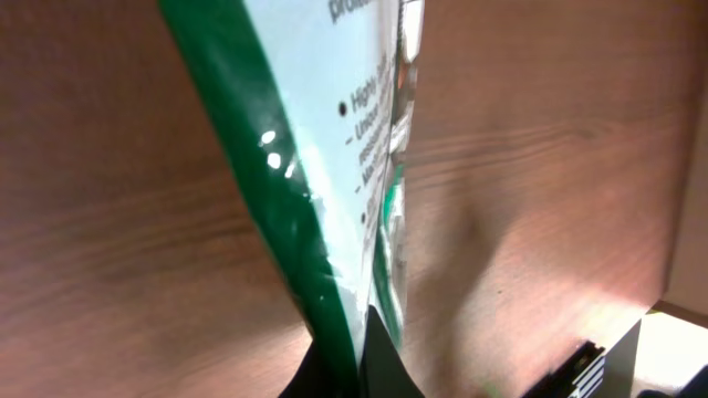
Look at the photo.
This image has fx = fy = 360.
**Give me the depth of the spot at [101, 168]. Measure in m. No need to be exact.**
about 0.16 m

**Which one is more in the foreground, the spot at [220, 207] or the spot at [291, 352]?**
the spot at [220, 207]

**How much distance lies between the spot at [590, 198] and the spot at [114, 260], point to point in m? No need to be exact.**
about 0.50 m

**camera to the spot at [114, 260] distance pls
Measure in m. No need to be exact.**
about 0.17 m

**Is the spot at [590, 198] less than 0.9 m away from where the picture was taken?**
yes

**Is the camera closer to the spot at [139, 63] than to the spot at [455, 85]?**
yes

